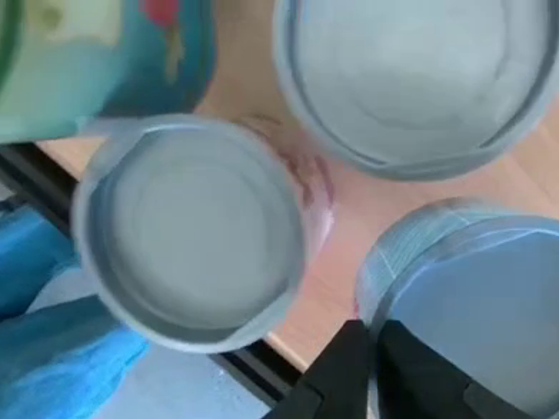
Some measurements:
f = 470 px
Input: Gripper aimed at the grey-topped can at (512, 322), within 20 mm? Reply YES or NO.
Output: NO
